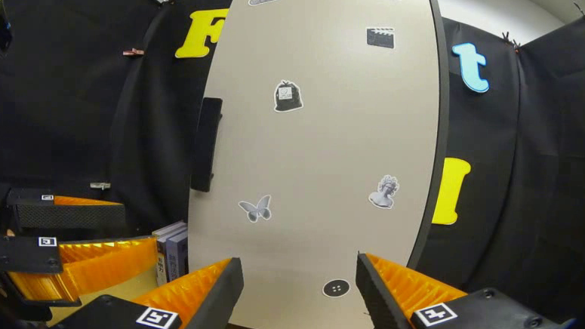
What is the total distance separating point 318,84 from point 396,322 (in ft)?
0.97

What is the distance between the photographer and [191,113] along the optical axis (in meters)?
0.81

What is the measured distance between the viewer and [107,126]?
2.508 feet

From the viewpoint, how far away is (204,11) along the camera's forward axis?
845mm

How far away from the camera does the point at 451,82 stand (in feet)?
2.61

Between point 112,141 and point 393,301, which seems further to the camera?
point 112,141

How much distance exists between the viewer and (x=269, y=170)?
30.7 cm

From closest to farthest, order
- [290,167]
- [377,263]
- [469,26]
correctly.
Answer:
[377,263] < [290,167] < [469,26]

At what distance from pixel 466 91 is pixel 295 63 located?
0.90 meters

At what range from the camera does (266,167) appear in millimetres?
307

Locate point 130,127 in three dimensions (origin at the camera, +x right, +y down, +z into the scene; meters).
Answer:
(-0.667, -0.159, 0.826)

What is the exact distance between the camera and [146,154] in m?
0.83

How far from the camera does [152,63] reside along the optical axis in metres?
0.83

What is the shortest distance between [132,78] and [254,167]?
0.91 meters

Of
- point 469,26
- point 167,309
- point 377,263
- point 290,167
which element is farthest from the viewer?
point 469,26

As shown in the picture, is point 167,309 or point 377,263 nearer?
point 167,309

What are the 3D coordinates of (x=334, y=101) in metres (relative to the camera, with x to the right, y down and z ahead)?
(0.053, -0.091, 0.297)

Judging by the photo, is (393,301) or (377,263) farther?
(377,263)

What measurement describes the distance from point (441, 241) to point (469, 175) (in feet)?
1.06

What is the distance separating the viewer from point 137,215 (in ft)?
2.69

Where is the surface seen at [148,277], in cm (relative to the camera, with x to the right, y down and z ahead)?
(-42.7, 39.0, 55.5)

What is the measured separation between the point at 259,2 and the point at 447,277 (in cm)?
123.6

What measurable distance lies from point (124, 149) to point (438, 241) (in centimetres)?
134.2
